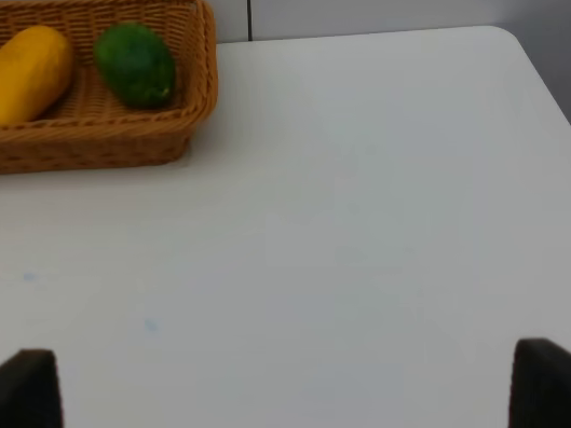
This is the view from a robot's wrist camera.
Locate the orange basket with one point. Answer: <62, 148>
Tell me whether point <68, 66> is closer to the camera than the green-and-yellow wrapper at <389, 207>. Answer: I can't answer that: there isn't a green-and-yellow wrapper in the photo.
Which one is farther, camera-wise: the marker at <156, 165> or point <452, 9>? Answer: I can't spot any marker.
